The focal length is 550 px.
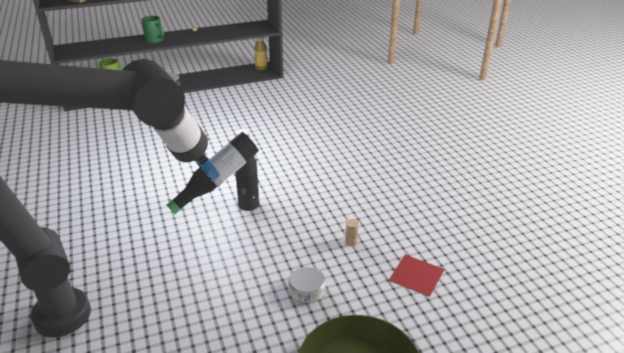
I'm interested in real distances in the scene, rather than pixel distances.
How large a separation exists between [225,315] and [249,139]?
388mm

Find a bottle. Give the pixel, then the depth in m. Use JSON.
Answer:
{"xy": [224, 165], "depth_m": 1.199}

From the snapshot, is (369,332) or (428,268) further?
(428,268)

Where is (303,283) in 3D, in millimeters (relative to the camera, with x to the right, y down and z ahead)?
(-19, 239, 1235)

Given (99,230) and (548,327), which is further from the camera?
(99,230)

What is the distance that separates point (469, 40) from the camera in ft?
8.355

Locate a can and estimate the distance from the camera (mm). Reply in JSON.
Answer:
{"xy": [307, 284], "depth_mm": 1231}

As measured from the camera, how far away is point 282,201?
5.055 ft

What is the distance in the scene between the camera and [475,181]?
1623 mm

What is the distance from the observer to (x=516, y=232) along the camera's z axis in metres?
1.433

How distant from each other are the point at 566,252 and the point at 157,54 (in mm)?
1797

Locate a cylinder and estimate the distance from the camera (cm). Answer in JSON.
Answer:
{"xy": [351, 232], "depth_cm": 136.1}

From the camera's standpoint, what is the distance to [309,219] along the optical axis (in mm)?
1475

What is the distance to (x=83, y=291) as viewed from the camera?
1.217 meters

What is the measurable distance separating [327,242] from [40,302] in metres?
0.660

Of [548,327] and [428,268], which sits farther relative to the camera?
[428,268]

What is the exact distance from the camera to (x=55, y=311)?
3.742ft

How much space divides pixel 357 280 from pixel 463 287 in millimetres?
245

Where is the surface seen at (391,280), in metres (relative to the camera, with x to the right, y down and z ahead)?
(0.186, 0.242, 1.289)

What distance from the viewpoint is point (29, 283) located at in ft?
3.471
